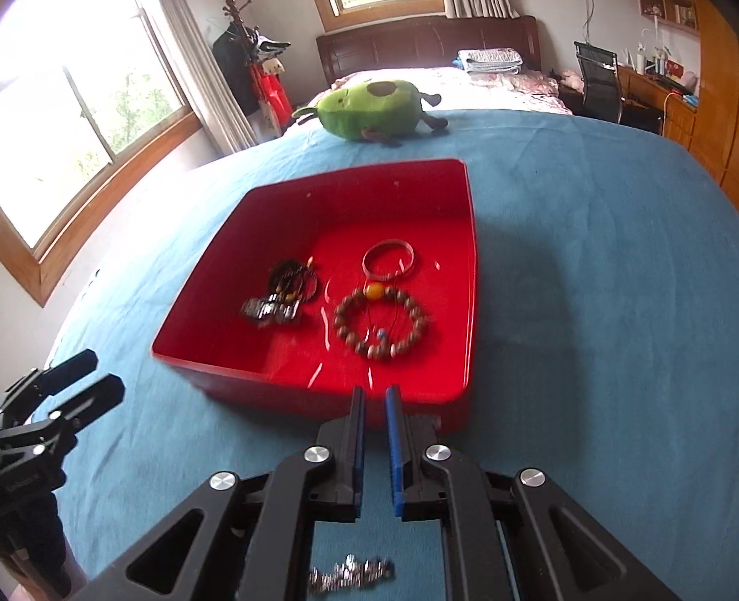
Question: How much is the distance from the spot at pixel (608,175) to the spot at pixel (281,136), in centimeters?
Answer: 232.2

Question: How much is the distance from the spot at pixel (531,83) to the spot at pixel (513,427), in centimeters?
Answer: 227.7

Question: How much is the distance from the spot at pixel (483,273) to the spot at pixel (506,513), in centimeters?
Answer: 22.1

